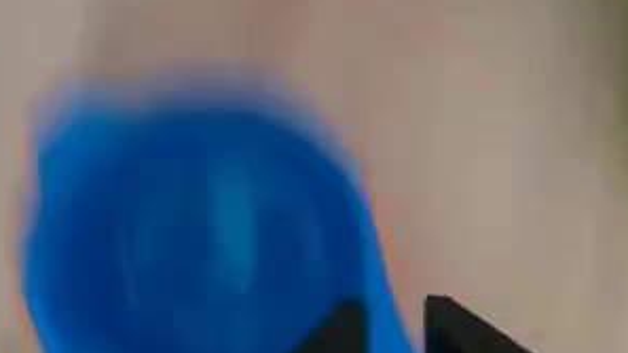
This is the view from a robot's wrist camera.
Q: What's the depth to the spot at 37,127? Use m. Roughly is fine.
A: Roughly 0.22 meters.
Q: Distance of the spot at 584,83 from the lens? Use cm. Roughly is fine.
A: 22 centimeters or so.
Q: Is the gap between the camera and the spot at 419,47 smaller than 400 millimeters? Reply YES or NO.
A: YES
